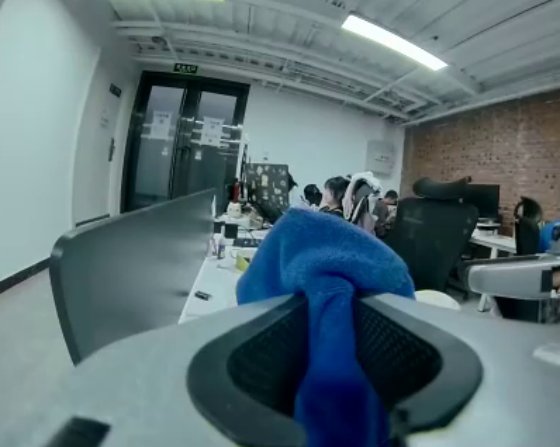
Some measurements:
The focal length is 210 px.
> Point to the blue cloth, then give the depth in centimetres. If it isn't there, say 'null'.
(331,315), 9cm
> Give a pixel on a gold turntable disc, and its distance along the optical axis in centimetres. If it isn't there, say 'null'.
null
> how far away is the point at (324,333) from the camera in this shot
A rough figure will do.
About 9cm
